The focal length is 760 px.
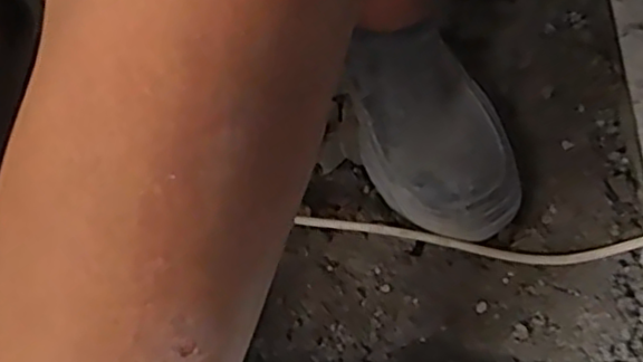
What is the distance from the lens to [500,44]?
1.999 feet

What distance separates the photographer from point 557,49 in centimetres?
59.3

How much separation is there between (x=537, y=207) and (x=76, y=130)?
1.359 ft

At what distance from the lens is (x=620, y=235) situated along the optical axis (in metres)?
0.488

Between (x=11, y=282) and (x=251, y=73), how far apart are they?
8.2 cm

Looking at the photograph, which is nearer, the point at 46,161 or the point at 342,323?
the point at 46,161

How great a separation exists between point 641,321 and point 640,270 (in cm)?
3.4

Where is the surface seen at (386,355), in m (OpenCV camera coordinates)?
(0.041, 0.110, 0.483)

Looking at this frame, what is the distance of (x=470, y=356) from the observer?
0.471 m

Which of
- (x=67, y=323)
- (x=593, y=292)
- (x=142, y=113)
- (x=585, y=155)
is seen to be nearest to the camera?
(x=142, y=113)

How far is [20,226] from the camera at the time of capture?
0.178 meters

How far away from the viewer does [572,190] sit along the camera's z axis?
520 millimetres

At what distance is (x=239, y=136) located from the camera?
0.165m

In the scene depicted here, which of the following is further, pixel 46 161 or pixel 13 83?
pixel 13 83

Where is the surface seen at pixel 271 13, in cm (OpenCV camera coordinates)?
(-1.0, -3.4, 15.2)

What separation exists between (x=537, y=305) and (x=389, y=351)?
9.8 centimetres

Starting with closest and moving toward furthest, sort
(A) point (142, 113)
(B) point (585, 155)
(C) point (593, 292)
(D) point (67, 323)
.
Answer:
(A) point (142, 113) → (D) point (67, 323) → (C) point (593, 292) → (B) point (585, 155)

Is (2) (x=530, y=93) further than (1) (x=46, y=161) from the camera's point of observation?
Yes

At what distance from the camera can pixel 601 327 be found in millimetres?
459

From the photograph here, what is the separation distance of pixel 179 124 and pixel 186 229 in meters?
0.025

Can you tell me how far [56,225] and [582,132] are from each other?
1.471 feet

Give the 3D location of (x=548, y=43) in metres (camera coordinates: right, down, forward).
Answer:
(0.182, -0.111, 0.601)

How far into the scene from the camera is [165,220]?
0.167 m
